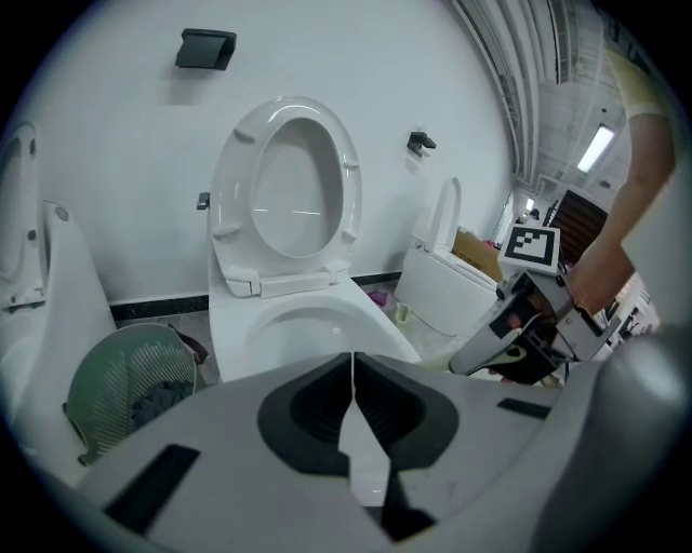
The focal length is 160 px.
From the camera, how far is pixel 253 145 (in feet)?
0.767

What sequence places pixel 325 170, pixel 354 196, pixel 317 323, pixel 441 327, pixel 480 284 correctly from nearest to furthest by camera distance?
1. pixel 325 170
2. pixel 354 196
3. pixel 317 323
4. pixel 480 284
5. pixel 441 327

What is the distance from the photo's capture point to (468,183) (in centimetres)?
135.4

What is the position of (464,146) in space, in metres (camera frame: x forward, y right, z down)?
(1.051, 1.036, -1.163)

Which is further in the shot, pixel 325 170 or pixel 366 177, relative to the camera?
pixel 366 177

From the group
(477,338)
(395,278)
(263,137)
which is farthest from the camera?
(395,278)

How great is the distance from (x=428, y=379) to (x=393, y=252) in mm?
1288

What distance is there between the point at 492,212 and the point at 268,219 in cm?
347.7

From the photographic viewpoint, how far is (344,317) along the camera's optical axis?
0.431 meters

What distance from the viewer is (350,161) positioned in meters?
0.369

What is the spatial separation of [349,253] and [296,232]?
157 millimetres

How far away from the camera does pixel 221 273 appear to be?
30.4 centimetres

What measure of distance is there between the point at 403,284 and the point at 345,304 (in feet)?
2.865

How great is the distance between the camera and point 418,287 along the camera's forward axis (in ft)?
3.576

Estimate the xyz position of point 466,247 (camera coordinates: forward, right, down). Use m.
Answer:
(1.327, 1.100, -0.258)

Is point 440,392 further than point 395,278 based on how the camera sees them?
No

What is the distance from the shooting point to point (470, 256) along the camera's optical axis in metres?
1.308

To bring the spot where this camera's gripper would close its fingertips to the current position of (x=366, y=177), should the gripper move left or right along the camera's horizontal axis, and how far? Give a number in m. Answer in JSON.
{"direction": "right", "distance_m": 0.085}

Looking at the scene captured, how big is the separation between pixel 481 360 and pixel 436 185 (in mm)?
1419

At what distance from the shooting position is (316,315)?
0.451m

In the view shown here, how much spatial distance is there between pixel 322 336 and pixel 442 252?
1.014 metres

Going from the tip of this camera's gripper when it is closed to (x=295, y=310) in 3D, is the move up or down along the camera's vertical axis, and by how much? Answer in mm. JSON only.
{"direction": "down", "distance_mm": 36}

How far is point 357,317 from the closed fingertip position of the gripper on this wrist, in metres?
0.305

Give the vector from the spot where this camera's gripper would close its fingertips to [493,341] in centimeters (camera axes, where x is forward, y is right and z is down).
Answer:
(1.1, 13.2, 1.1)

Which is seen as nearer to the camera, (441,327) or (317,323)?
(317,323)

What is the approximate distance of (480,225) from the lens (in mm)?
2167

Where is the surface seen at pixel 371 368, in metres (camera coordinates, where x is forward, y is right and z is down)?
(0.086, 0.013, 0.054)
